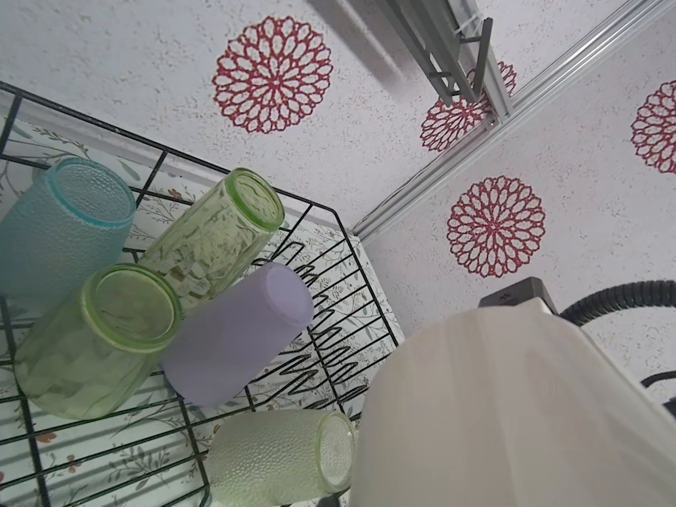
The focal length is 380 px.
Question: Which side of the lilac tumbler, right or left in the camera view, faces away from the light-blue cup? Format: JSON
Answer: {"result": "right"}

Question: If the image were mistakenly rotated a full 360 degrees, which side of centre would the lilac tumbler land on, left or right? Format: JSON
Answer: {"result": "left"}

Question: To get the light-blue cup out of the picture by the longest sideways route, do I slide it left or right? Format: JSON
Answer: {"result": "right"}

